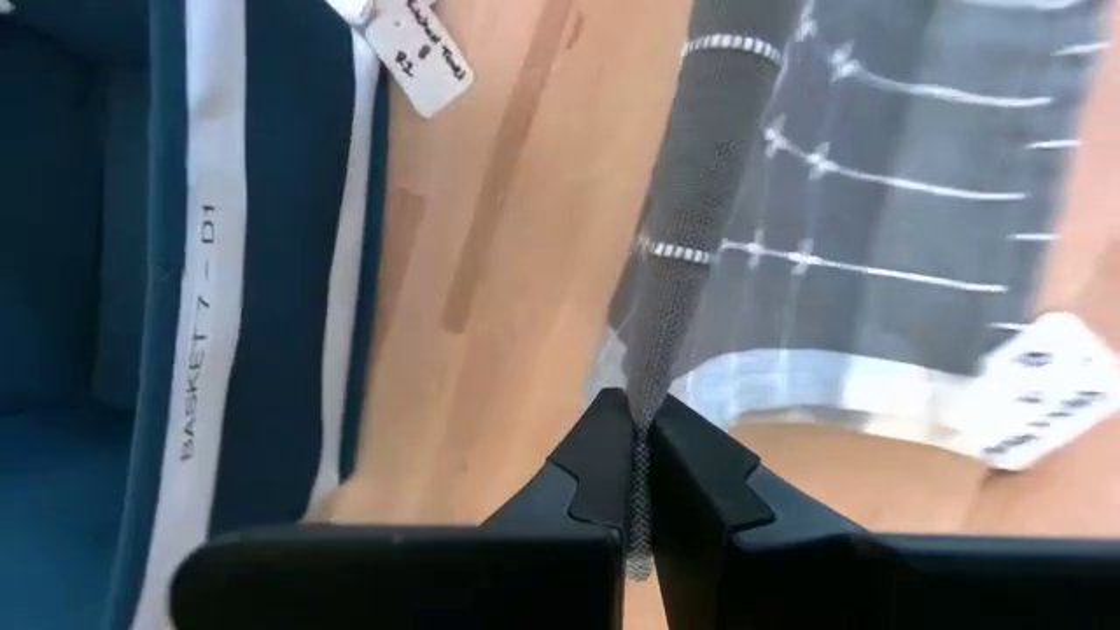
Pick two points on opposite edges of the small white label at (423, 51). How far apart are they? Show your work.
Real size ≈ 3.4 cm
Edge pixels: (392, 73), (448, 34)
Size in pixels = √((448 - 392)² + (73 - 34)²) = 68 px
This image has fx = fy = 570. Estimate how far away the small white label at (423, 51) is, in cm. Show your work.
Distance from the camera = focal length × real size / size in pixels = 570 × 3.4 / 68 = 28.5 cm
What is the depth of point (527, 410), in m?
0.272
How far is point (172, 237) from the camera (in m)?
0.165
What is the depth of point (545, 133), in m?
0.260
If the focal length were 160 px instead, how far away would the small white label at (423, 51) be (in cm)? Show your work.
Distance from the camera = focal length × real size / size in pixels = 160 × 3.4 / 68 = 8.0 cm
